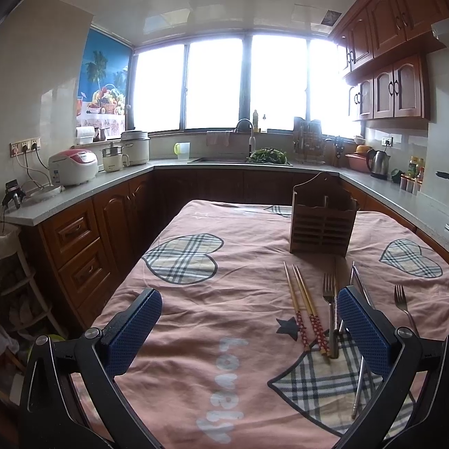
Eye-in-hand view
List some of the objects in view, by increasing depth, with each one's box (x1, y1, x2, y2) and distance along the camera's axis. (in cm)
- wooden chopstick: [293, 265, 329, 354], 28.9 cm
- metal fork: [394, 285, 419, 336], 31.5 cm
- metal fork: [323, 273, 338, 359], 38.0 cm
- wooden utensil holder: [290, 172, 358, 257], 44.4 cm
- white electric pot: [103, 154, 130, 172], 130.2 cm
- electric kettle: [366, 149, 390, 180], 140.8 cm
- white rice cooker: [120, 131, 150, 166], 146.8 cm
- green leafy vegetable: [248, 148, 288, 165], 165.5 cm

